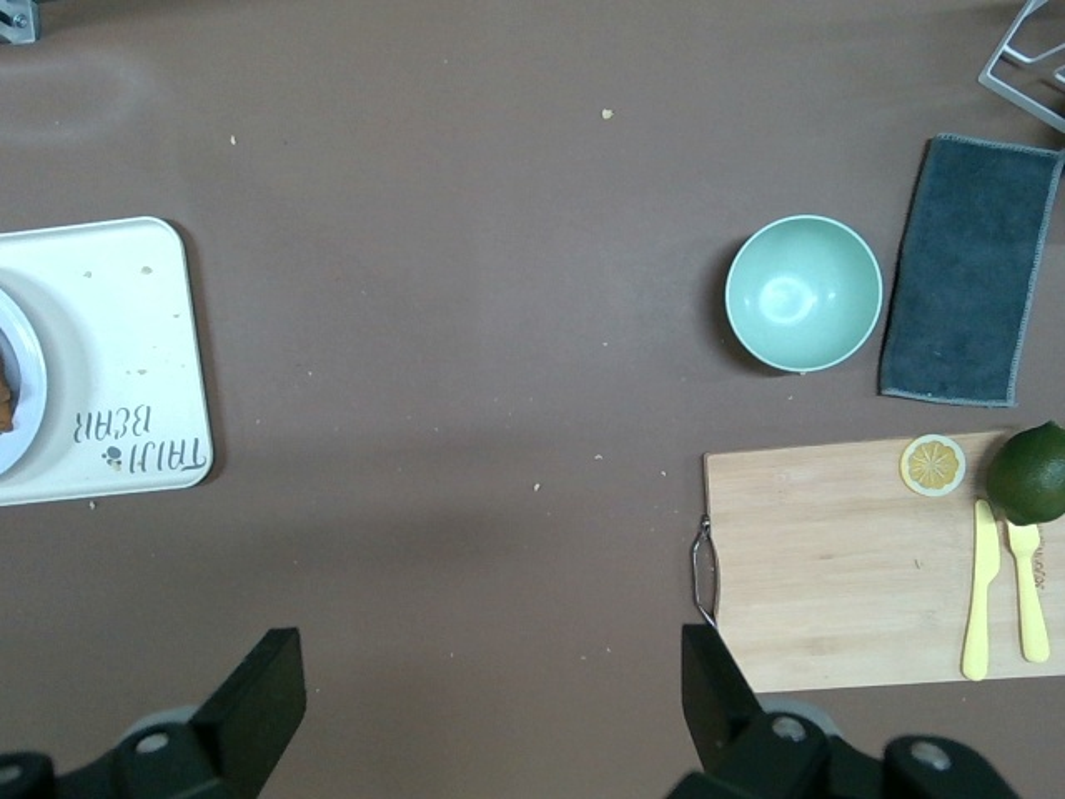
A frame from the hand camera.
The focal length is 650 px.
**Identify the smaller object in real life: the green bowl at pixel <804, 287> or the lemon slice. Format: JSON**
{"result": "lemon slice"}

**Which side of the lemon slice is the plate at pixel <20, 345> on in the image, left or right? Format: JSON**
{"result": "left"}

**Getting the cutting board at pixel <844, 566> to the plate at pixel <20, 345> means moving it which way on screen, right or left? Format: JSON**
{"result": "left"}

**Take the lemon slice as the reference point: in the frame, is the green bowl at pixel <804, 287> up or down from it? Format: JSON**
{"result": "up"}

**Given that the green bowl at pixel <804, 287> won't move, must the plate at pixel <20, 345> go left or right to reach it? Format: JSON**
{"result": "right"}

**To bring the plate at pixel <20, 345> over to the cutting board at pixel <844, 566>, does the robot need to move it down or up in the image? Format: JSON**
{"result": "down"}

